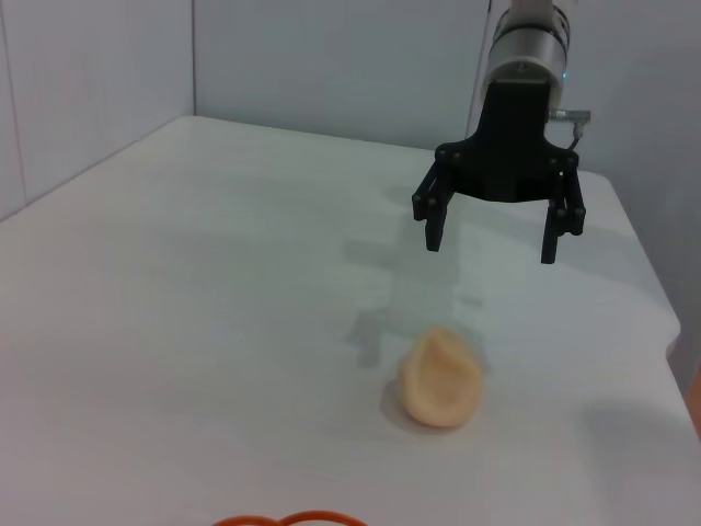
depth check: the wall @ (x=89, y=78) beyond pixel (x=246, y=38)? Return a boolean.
false
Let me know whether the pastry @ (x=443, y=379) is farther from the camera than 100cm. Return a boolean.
false
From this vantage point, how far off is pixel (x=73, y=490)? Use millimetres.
340mm
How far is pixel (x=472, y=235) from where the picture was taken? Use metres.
0.68m
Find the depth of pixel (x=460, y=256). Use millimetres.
630mm
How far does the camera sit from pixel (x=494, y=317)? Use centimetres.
54cm
